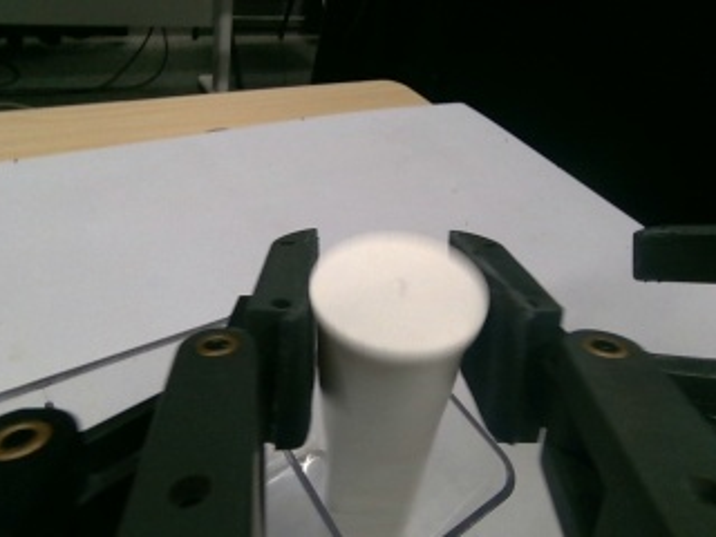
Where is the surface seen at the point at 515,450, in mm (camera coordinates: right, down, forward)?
(70, 81, 217)

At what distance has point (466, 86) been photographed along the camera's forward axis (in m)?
1.145

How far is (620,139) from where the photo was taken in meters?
0.866

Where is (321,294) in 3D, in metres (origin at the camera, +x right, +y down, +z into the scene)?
(-0.007, 0.005, 0.086)

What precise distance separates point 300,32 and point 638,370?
8.386 ft

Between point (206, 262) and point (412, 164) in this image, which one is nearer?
point (206, 262)

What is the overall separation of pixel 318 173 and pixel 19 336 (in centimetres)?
20.7

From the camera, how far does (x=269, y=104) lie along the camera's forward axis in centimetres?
45.3

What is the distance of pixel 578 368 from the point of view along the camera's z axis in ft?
0.220

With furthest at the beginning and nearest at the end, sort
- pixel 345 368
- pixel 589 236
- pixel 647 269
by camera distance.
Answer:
pixel 589 236 > pixel 647 269 > pixel 345 368

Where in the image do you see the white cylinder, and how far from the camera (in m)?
(394, 370), 0.080 m

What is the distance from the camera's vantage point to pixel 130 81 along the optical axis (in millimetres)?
1673

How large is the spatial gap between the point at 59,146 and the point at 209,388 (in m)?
0.347

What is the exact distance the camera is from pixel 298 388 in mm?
81

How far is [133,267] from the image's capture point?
0.243 m

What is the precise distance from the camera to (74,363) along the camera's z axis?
200 millimetres

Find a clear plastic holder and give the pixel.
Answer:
(484, 464)

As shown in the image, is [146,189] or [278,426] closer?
[278,426]

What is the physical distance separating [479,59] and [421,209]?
90.3 cm
